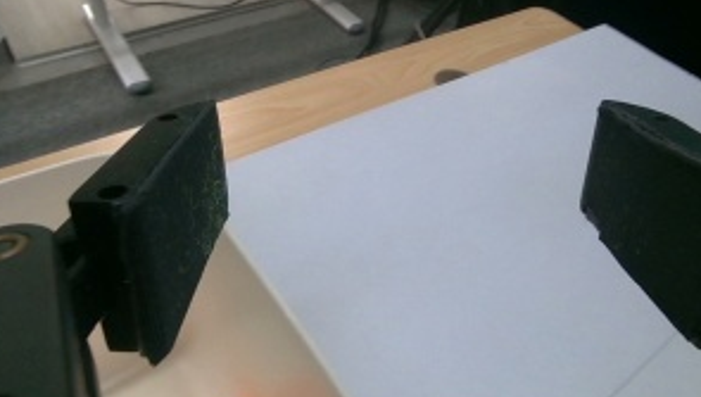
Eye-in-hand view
Operator: Which would the camera see as farther away: the surface at 390,108 or the surface at 302,188? Answer in a sentence.
Robot: I'd go with the surface at 390,108.
Operator: Camera-to-surface at 595,274 range? Tell me briefly.
Robot: Estimated at 37.8 cm.
Operator: Using depth, how far is the surface at 155,179 from the surface at 390,108? Tell me briefly.
Robot: Roughly 42.8 cm.
Operator: Range to the surface at 167,298? Tell me briefly.
Robot: 8.4 cm.
Operator: 20 cm — is the surface at 155,179 closer than that to the camera?
Robot: yes
